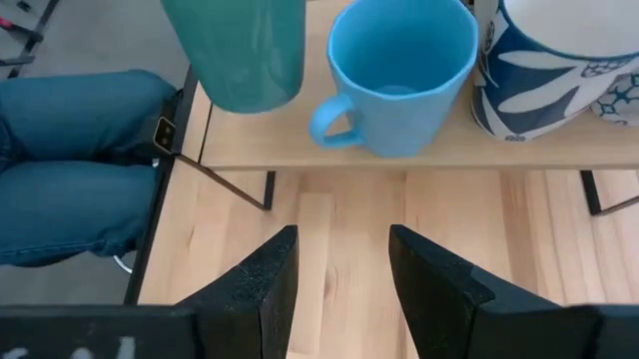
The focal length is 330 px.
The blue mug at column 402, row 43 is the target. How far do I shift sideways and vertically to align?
Translate 0.055 m to the right and 0.067 m up.

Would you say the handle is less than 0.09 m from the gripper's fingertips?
no

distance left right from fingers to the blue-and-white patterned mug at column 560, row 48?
Something like 0.119 m to the right.

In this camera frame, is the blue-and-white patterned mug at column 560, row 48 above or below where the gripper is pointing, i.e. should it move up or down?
Up, in the camera frame.

